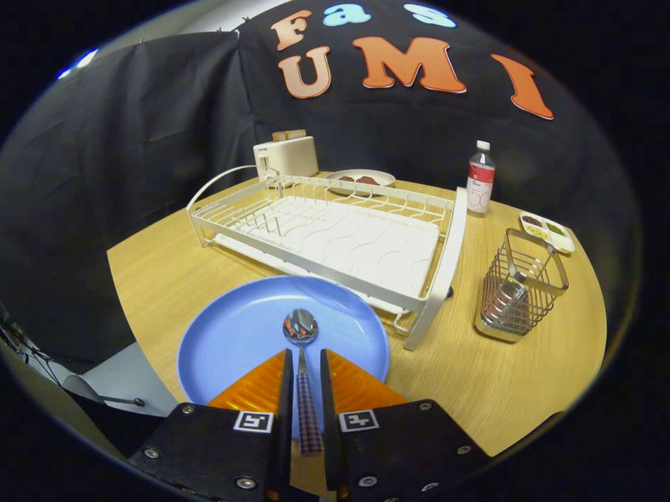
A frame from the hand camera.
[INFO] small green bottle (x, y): not in frame
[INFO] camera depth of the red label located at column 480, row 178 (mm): 370
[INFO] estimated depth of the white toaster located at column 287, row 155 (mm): 549
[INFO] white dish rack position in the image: column 333, row 237
